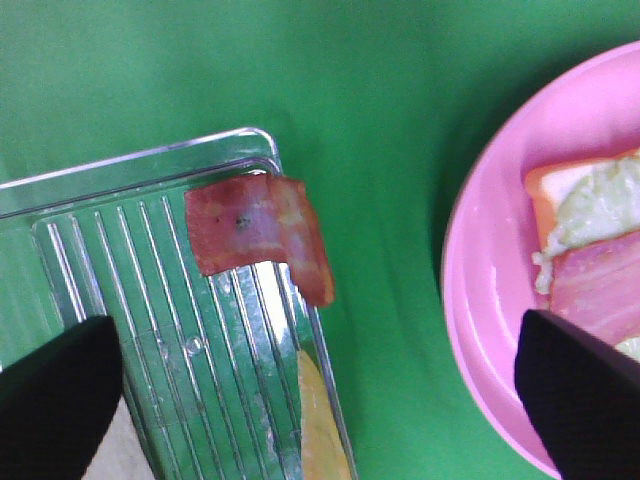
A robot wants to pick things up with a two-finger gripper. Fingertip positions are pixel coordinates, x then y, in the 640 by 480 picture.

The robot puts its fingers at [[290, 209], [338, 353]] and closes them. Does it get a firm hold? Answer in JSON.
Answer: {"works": false, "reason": "finger_hits_object"}

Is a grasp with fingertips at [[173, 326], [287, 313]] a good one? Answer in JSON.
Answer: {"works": false, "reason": "misses"}

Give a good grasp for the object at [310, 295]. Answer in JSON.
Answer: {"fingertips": [[252, 242], [350, 215]]}

